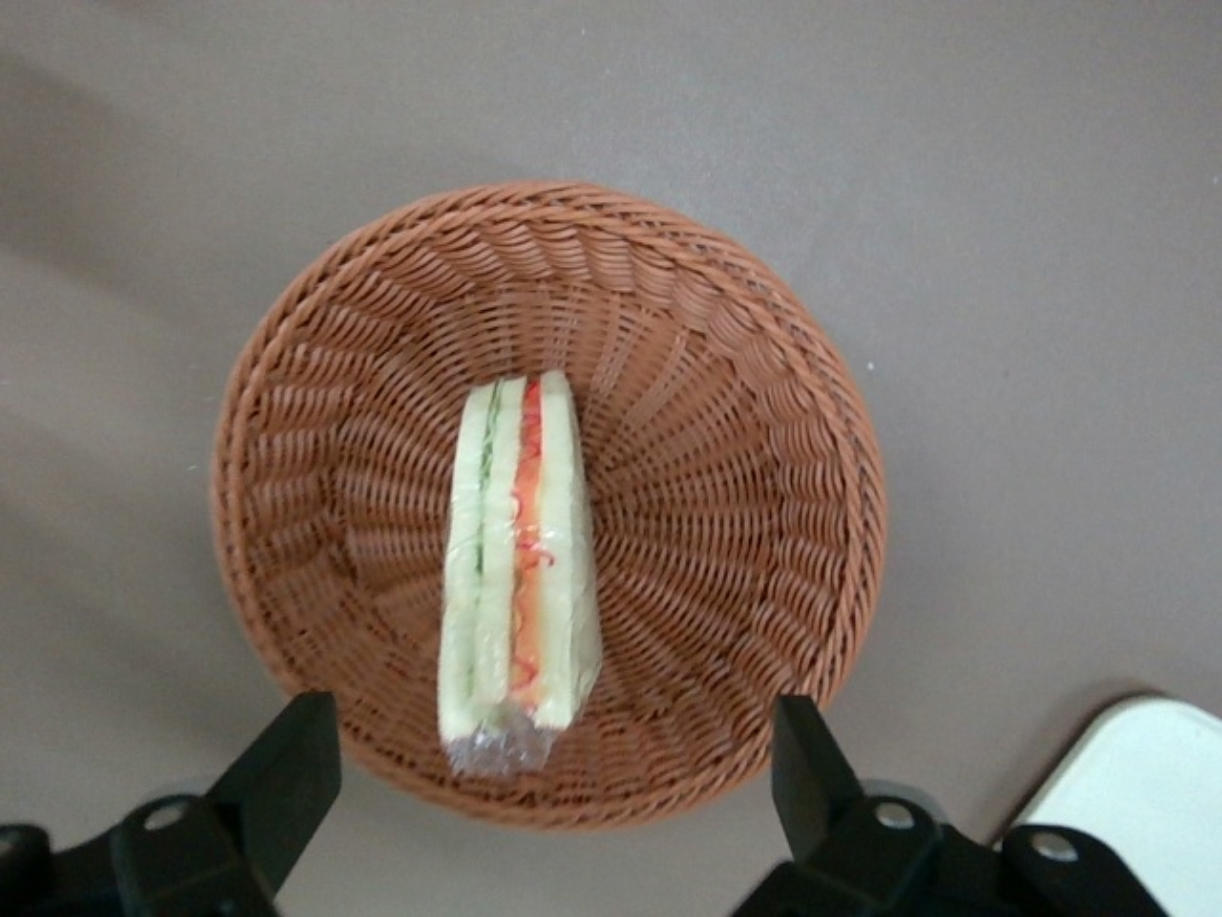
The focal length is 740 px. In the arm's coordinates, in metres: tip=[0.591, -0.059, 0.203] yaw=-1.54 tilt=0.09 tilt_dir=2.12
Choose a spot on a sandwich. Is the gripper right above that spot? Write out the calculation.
Sandwich: at (514, 575)
Spot straight below the gripper: (619, 497)
Gap right in the image ≈ -0.033 m
Gap up in the image ≈ -0.010 m
Image right, in the arm's axes = (cos(yaw), sin(yaw)) = (cos(-1.54), sin(-1.54)) = (0.031, -1.000)
Image up, in the arm's axes = (-sin(yaw), cos(yaw)) = (1.000, 0.031)
Move = gap right × image right + gap up × image up = -0.033 × (0.031, -1.000) + (-0.010) × (1.000, 0.031) = (-0.011, 0.033) m
New position = tip + move = (0.591, -0.059) + (-0.011, 0.033) = (0.580, -0.026) m
Length of the move = √((-0.011)² + 0.033²) = 0.035 m
Lined up (within 0.02 m)? 0.035 ≥ 0.02, so no
